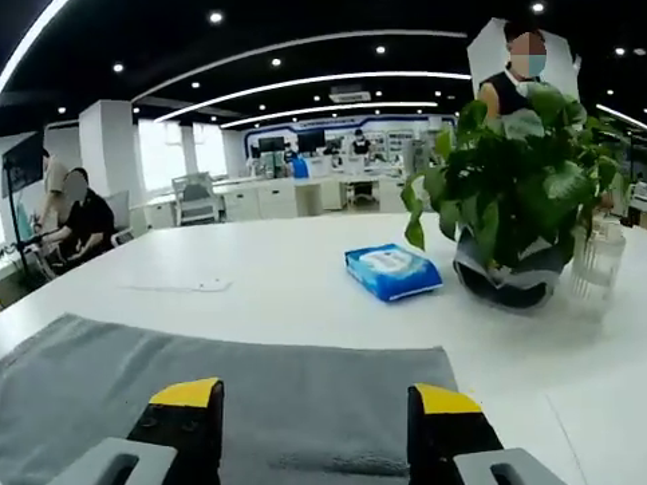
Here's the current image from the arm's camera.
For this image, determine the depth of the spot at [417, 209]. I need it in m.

Around 0.463 m.

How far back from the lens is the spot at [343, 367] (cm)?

Around 27.2 cm.

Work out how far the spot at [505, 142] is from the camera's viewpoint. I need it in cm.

Around 27.1 cm.

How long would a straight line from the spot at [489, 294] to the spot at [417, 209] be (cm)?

Around 18.6 cm.

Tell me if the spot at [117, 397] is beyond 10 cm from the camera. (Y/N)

Y.

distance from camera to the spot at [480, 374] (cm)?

Around 23.3 cm.

